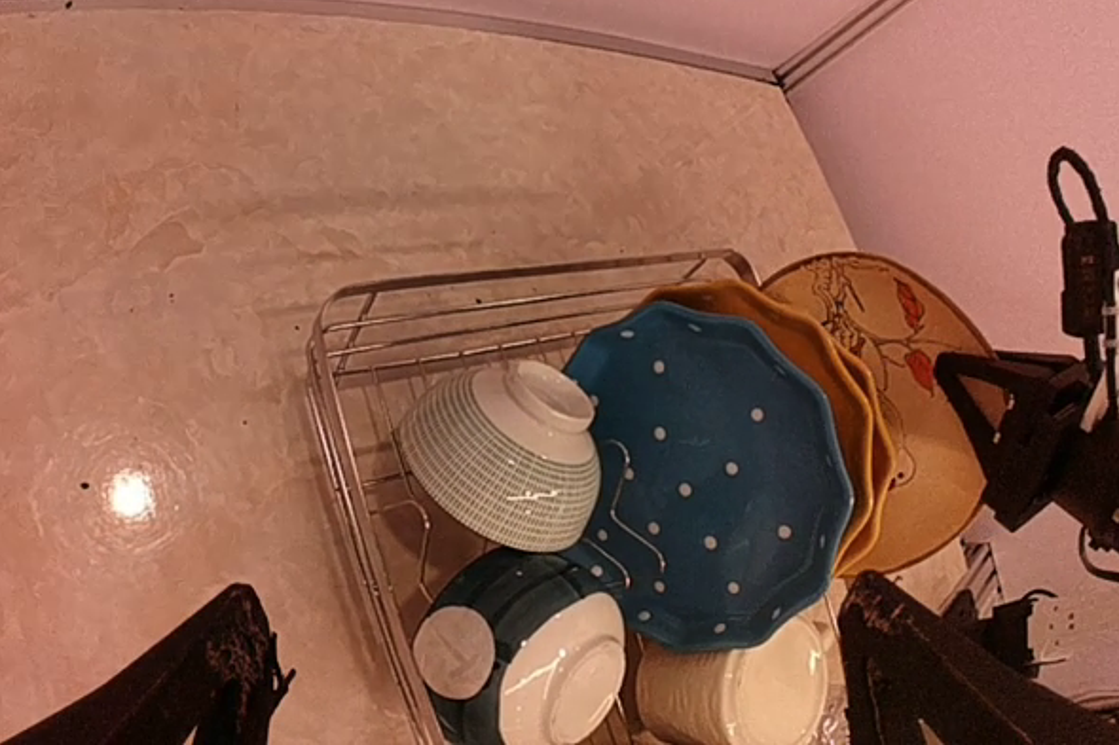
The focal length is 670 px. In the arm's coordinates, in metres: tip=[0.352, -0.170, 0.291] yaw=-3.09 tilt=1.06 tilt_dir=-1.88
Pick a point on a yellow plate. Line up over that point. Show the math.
Yellow plate: pixel (843, 376)
Spot straight below the gripper: (265, 609)
Gap right in the image ≈ 0.223 m
Gap up in the image ≈ 0.108 m
Image right, in the arm's axes = (cos(yaw), sin(yaw)) = (cos(-3.09), sin(-3.09)) = (-0.999, -0.052)
Image up, in the arm's axes = (-sin(yaw), cos(yaw)) = (0.052, -0.999)
Move = gap right × image right + gap up × image up = 0.223 × (-0.999, -0.052) + 0.108 × (0.052, -0.999) = (-0.217, -0.119) m
New position = tip + move = (0.352, -0.170) + (-0.217, -0.119) = (0.135, -0.289) m
Length of the move = √((-0.217)² + (-0.119)²) = 0.247 m
Lined up before moving (within 0.02 m)? 0.247 ≥ 0.02, so no
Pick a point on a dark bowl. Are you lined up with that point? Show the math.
Dark bowl: pixel (524, 660)
Spot straight below the gripper: (265, 609)
Gap right in the image ≈ 0.088 m
Gap up in the image ≈ -0.017 m
Image right, in the arm's axes = (cos(yaw), sin(yaw)) = (cos(-3.09), sin(-3.09)) = (-0.999, -0.052)
Image up, in the arm's axes = (-sin(yaw), cos(yaw)) = (0.052, -0.999)
Move = gap right × image right + gap up × image up = 0.088 × (-0.999, -0.052) + (-0.017) × (0.052, -0.999) = (-0.089, 0.012) m
New position = tip + move = (0.352, -0.170) + (-0.089, 0.012) = (0.263, -0.158) m
Length of the move = √((-0.089)² + 0.012²) = 0.090 m
Lined up (within 0.02 m)? 0.090 ≥ 0.02, so no
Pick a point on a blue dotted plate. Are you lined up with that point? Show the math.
Blue dotted plate: pixel (723, 480)
Spot straight below the gripper: (265, 609)
Gap right in the image ≈ 0.203 m
Gap up in the image ≈ 0.071 m
Image right, in the arm's axes = (cos(yaw), sin(yaw)) = (cos(-3.09), sin(-3.09)) = (-0.999, -0.052)
Image up, in the arm's axes = (-sin(yaw), cos(yaw)) = (0.052, -0.999)
Move = gap right × image right + gap up × image up = 0.203 × (-0.999, -0.052) + 0.071 × (0.052, -0.999) = (-0.199, -0.081) m
New position = tip + move = (0.352, -0.170) + (-0.199, -0.081) = (0.153, -0.251) m
Length of the move = √((-0.199)² + (-0.081)²) = 0.215 m
Lined up (within 0.02 m)? 0.215 ≥ 0.02, so no
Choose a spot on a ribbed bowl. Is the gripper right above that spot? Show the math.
Ribbed bowl: pixel (501, 452)
Spot straight below the gripper: (265, 609)
Gap right in the image ≈ 0.081 m
Gap up in the image ≈ 0.077 m
Image right, in the arm's axes = (cos(yaw), sin(yaw)) = (cos(-3.09), sin(-3.09)) = (-0.999, -0.052)
Image up, in the arm's axes = (-sin(yaw), cos(yaw)) = (0.052, -0.999)
Move = gap right × image right + gap up × image up = 0.081 × (-0.999, -0.052) + 0.077 × (0.052, -0.999) = (-0.077, -0.081) m
New position = tip + move = (0.352, -0.170) + (-0.077, -0.081) = (0.275, -0.251) m
Length of the move = √((-0.077)² + (-0.081)²) = 0.112 m
Lined up (within 0.02 m)? 0.112 ≥ 0.02, so no
